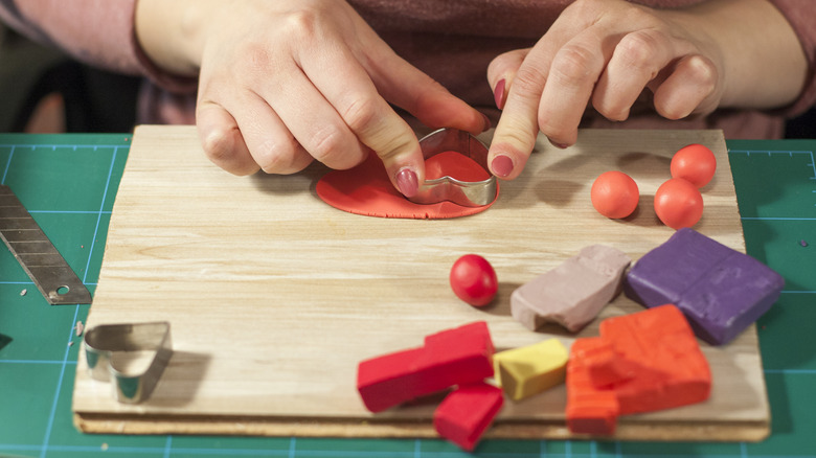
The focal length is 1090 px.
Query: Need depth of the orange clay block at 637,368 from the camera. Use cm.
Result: 43.3
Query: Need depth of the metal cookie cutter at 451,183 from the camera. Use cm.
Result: 51.4
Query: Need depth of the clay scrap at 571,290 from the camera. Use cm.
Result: 46.2
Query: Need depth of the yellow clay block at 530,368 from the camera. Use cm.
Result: 44.0
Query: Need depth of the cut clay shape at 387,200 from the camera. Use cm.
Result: 52.6
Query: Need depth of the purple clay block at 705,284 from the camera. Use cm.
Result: 46.3
